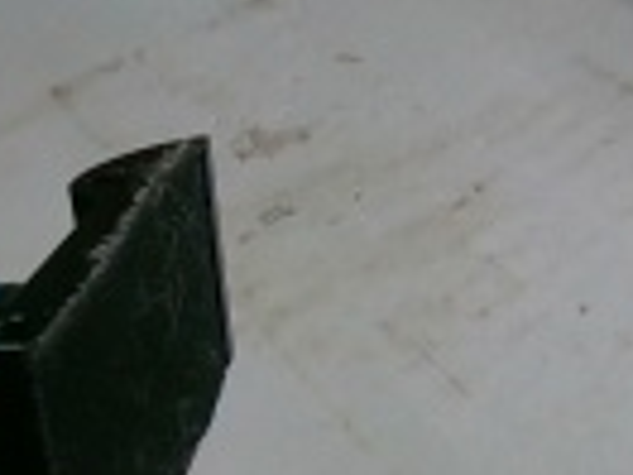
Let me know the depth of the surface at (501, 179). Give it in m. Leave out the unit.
0.257
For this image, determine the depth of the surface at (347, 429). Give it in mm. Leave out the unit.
211
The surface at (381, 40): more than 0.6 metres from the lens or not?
no
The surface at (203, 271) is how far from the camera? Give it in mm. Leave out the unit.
114
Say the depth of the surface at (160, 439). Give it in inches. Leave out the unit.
3.8
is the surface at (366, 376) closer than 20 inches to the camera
yes
